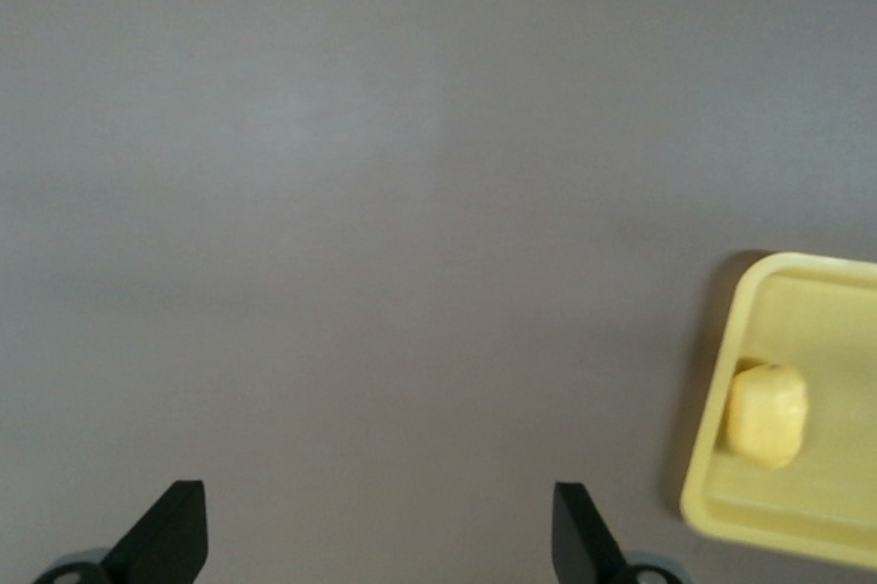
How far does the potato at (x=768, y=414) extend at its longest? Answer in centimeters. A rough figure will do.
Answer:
8 cm
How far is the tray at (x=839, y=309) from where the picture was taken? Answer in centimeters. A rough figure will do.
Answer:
48 cm
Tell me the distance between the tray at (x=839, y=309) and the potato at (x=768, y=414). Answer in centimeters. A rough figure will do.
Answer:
11 cm
